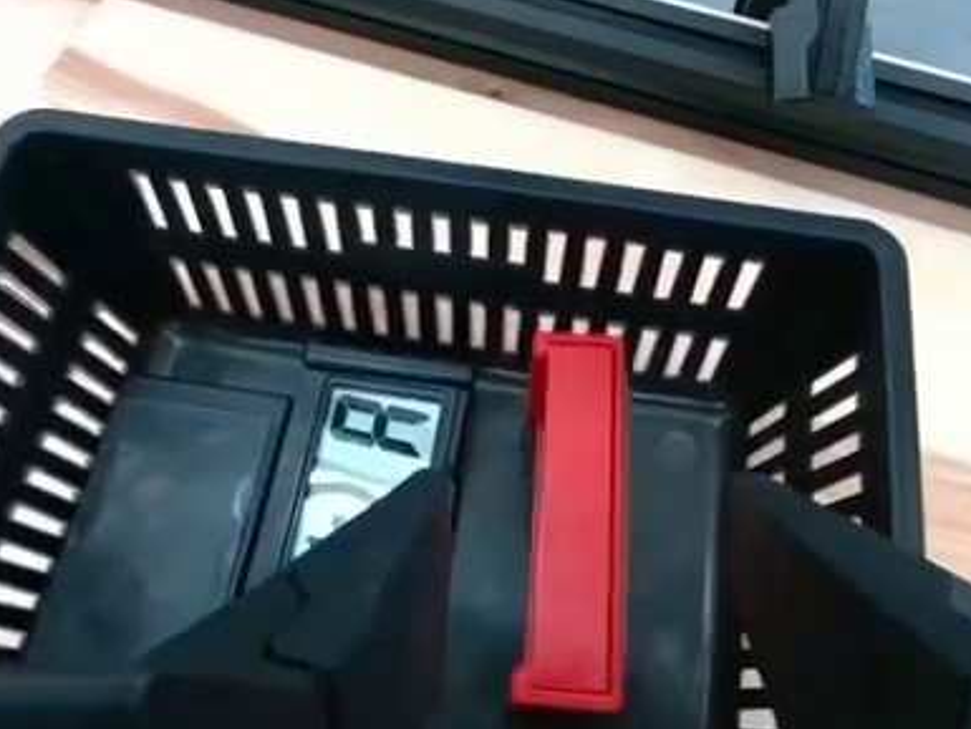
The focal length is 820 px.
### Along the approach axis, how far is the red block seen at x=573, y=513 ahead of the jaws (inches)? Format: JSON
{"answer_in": 0.9}

